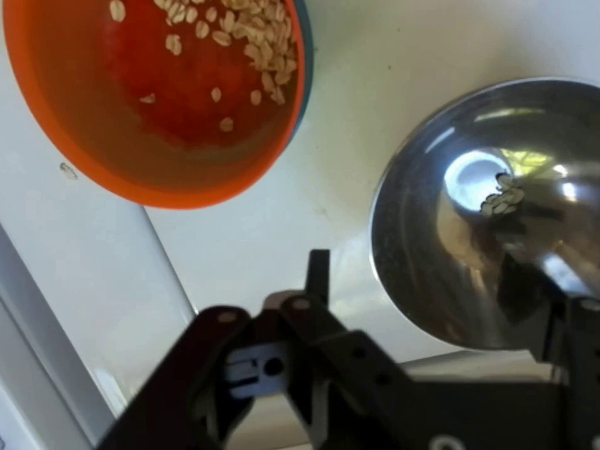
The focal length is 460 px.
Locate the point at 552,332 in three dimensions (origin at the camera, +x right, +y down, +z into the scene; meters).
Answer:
(0.070, 0.030, 0.123)

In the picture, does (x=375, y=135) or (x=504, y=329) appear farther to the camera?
(x=375, y=135)

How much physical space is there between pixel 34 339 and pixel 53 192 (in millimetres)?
155

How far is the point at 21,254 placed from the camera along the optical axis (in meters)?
0.289

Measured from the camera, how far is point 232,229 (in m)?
0.265

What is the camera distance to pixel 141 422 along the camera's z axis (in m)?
0.084

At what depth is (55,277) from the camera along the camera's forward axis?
0.960 ft

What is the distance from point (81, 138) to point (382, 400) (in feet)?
0.578

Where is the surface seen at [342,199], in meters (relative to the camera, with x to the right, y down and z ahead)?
(0.023, -0.014, 0.249)

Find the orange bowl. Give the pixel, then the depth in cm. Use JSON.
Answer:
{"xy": [70, 119], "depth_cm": 20.2}

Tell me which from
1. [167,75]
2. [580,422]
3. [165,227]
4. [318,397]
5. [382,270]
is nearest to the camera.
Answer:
[580,422]

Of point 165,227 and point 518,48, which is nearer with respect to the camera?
point 518,48

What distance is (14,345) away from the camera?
1.144 ft

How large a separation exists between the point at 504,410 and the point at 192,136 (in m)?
0.189

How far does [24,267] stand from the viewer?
1.208 ft

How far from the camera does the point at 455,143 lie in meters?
0.206

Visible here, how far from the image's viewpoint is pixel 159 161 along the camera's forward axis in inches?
8.56

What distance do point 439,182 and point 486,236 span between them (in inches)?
1.35

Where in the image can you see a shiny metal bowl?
(414, 206)
